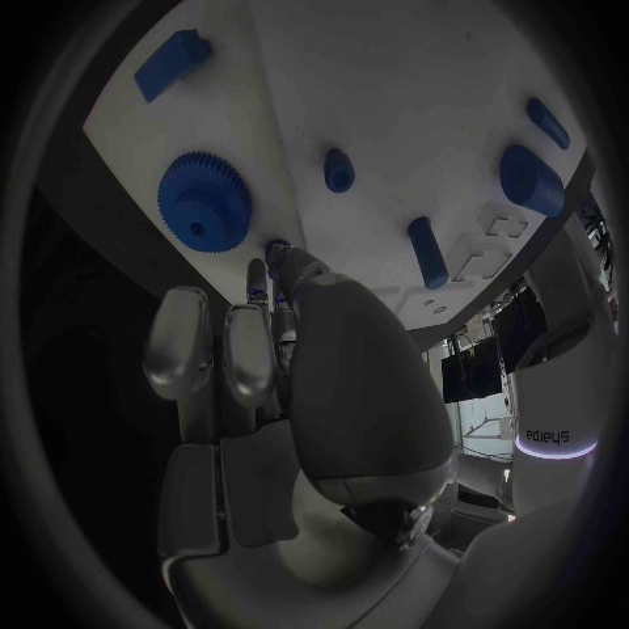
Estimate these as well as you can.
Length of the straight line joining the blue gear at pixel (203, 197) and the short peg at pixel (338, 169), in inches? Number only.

3

